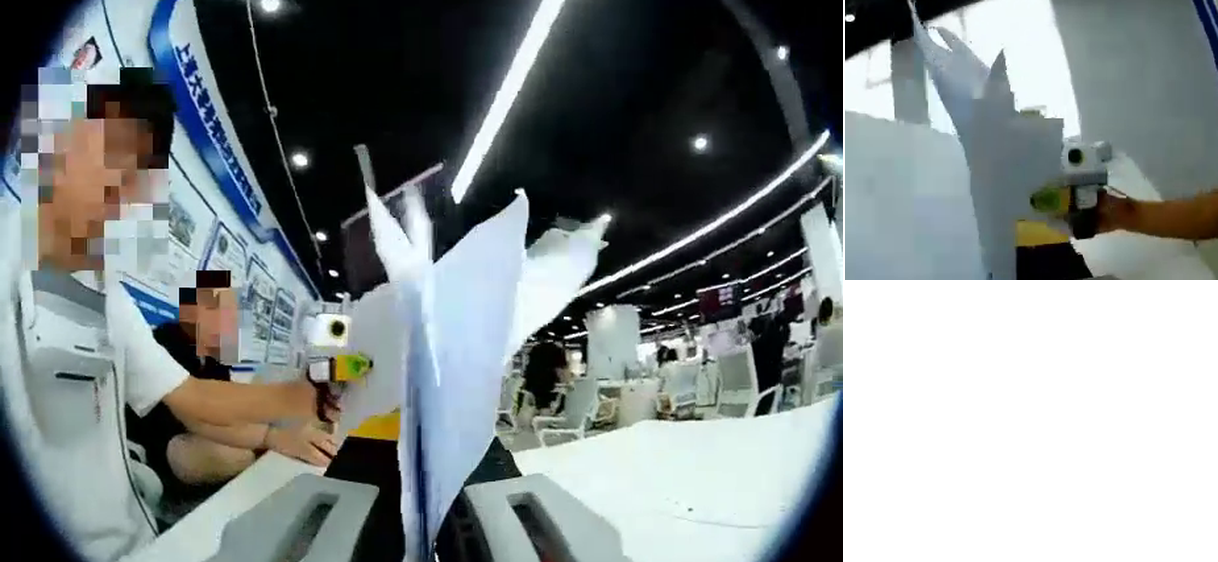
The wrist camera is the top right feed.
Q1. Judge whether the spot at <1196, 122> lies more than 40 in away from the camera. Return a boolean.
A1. True

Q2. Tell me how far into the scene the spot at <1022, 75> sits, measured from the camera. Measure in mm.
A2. About 2673 mm.

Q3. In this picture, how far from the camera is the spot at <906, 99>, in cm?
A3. About 308.8 cm.

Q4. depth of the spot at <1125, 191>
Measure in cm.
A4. About 89.3 cm.

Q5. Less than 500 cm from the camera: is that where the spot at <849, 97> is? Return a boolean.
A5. True

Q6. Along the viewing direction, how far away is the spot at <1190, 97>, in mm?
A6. About 2203 mm.

